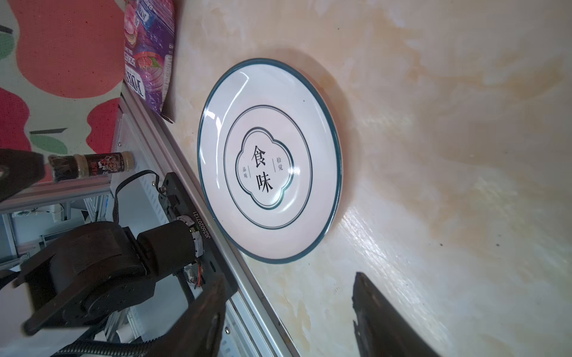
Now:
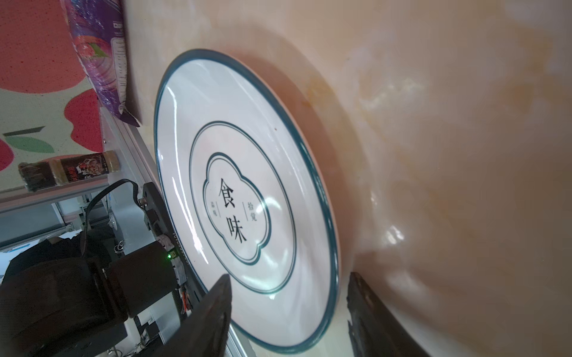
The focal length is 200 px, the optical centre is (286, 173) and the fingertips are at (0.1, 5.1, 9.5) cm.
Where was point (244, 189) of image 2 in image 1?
[275, 149]
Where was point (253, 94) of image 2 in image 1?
[293, 81]
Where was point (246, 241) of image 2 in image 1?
[272, 189]
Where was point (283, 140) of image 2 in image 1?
[310, 107]
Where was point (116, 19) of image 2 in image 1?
[171, 42]
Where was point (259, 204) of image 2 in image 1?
[286, 157]
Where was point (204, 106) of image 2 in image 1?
[248, 95]
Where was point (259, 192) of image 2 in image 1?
[287, 148]
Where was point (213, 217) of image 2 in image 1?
[243, 180]
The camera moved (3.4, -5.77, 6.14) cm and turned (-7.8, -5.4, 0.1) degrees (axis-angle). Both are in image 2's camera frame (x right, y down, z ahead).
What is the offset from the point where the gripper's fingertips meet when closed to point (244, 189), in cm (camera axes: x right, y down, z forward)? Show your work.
In image 1: (275, 149)
Lens distortion: small
Without the rotation = (275, 149) rotated by (7.8, 5.4, -0.1) degrees = (294, 121)
Disparity in y = 121 − 189 = -68 px
Pixels from centre = 121 − 173 = -52 px
Depth = (focal length × move down − pixels from centre × move ahead) / disparity = (200 × (-5.77) − (-52) × 6.14) / (-68) = (-1154 − (-319.28)) / (-68) = -834.72 / (-68) = 12.3 cm
Right of the camera = (x − centre x) × depth / focal length = (244 − 286) × 12.3 / 200 = -2.6 cm
Down from the camera = (y − centre y) × depth / focal length = (189 − 173) × 12.3 / 200 = 1.0 cm
From the fingertips = (right, down, depth) − fingertips = (-2.6, 1.0, 12.3) − (0.1, 5.1, 9.5) = (-2.7, -4.1, 2.8) cm
If I closed now, would that point be between the fingertips? no
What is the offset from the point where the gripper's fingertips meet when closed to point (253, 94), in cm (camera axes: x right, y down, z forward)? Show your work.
In image 1: (293, 81)
Lens distortion: small
Without the rotation = (293, 81) rotated by (7.8, 5.4, -0.1) degrees = (313, 45)
Disparity in x = 313 − 253 = 60 px
Pixels from centre = 313 − 286 = 27 px
Depth = (focal length × move right − pixels from centre × move ahead) / disparity = (200 × 3.4 − 27 × 6.14) / 60 = (680 − 165.78) / 60 = 514.22 / 60 = 8.6 cm
Right of the camera ≈ -1.4 cm
Down from the camera ≈ -3.2 cm
From the fingertips = (right, down, depth) − fingertips = (-1.4, -3.2, 8.6) − (0.1, 5.1, 9.5) = (-1.5, -8.3, -0.9) cm
If I closed now, would that point be between the fingertips? no
